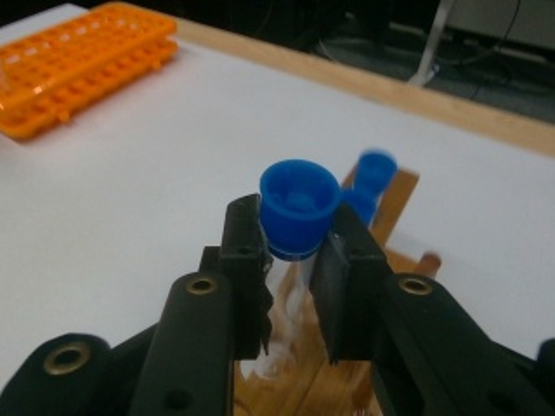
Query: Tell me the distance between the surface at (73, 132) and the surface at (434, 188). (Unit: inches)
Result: 13.9
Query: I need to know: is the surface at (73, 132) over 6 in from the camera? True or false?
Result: True.
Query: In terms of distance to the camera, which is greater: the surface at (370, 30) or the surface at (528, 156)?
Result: surface at (370, 30)
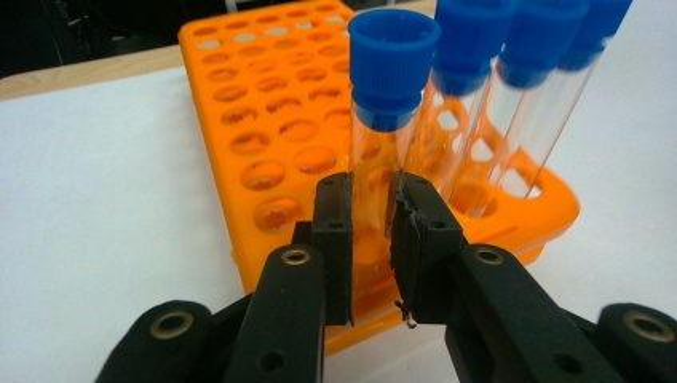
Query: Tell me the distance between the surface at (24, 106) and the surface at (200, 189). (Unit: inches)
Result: 7.2
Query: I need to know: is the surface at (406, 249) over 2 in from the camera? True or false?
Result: True.
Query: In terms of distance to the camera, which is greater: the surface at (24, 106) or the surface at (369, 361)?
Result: surface at (24, 106)
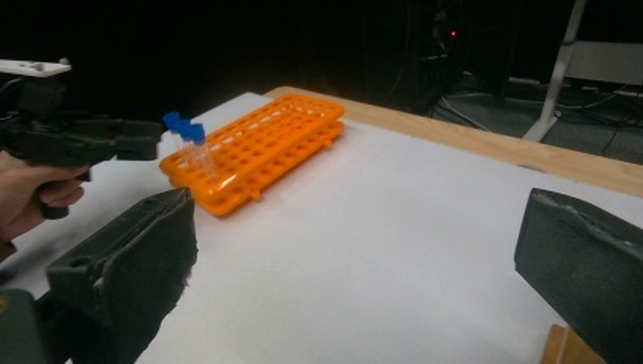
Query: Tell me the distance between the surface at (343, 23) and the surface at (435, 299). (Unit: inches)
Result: 62.6
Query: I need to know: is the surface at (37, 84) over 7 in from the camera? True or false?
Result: True.
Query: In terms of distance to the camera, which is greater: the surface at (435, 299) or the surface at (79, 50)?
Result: surface at (79, 50)
